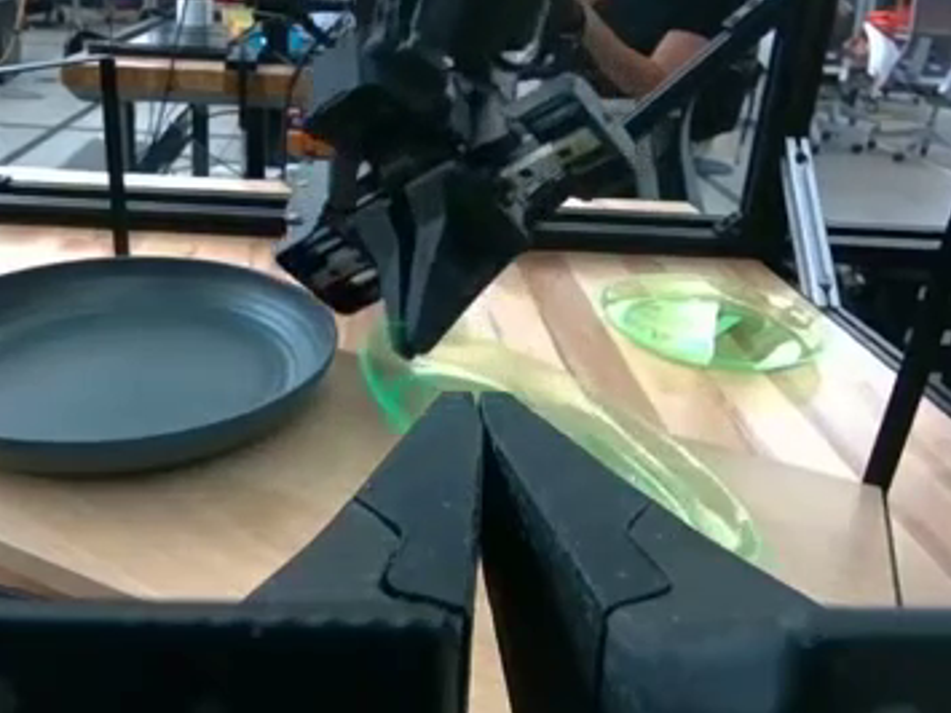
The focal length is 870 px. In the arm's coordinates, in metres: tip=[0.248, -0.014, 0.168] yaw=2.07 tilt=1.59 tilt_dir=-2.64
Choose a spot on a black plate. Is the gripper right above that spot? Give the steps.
Black plate: at (92, 365)
Going straight down, the gripper lands: below the image
Error right in the image ≈ -0.158 m
Error up in the image ≈ 0.290 m
Image right, in the arm's axes = (cos(yaw), sin(yaw)) = (cos(2.07), sin(2.07)) = (-0.479, 0.878)
Image up, in the arm's axes = (-sin(yaw), cos(yaw)) = (-0.878, -0.479)
Move = error right × image right + error up × image up = -0.158 × (-0.479, 0.878) + 0.290 × (-0.878, -0.479) = (-0.179, -0.278) m
New position = tip + move = (0.248, -0.014) + (-0.179, -0.278) = (0.069, -0.292) m
Distance to move = √((-0.179)² + (-0.278)²) = 0.331 m
Lined up (within 0.02 m)? 0.331 ≥ 0.02, so no
